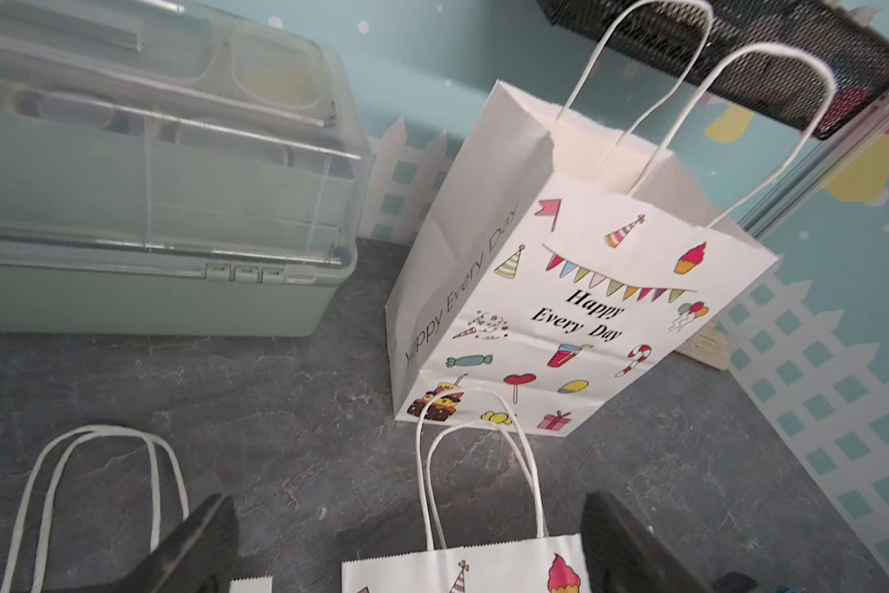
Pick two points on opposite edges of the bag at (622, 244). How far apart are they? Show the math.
True size ~ 24.8 cm
Edge pixels: (452, 166), (735, 297)
Size in the image = sqrt((735 - 452)**2 + (297 - 166)**2) = 312 px
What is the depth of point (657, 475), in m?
0.497
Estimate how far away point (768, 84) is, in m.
0.384
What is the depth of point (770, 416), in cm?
72.8
